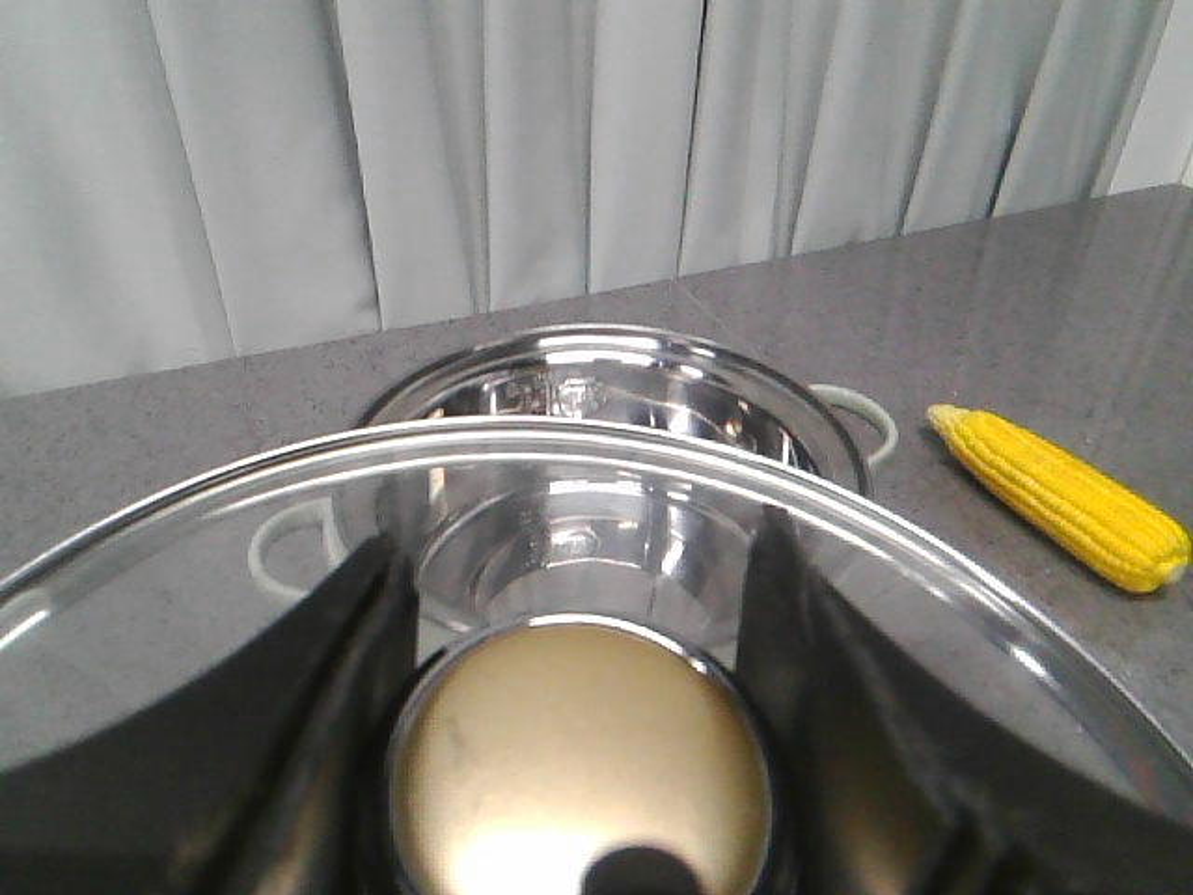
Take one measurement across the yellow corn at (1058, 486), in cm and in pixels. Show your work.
Real size ≈ 4.6 cm
Endpoints: (1034, 522), (1077, 459)
Size in the image = sqrt((1077 - 1034)^2 + (522 - 459)^2) = 76 px
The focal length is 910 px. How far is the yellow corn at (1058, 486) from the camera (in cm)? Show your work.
Distance = focal length * real size / size in the image = 910 * 4.6 / 76 = 55.1 cm
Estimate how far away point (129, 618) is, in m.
0.162
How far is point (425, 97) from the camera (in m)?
0.672
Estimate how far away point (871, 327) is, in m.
0.792
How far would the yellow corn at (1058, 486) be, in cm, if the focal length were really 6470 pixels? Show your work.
Distance = focal length * real size / size in the image = 6470 * 4.6 / 76 = 391.6 cm
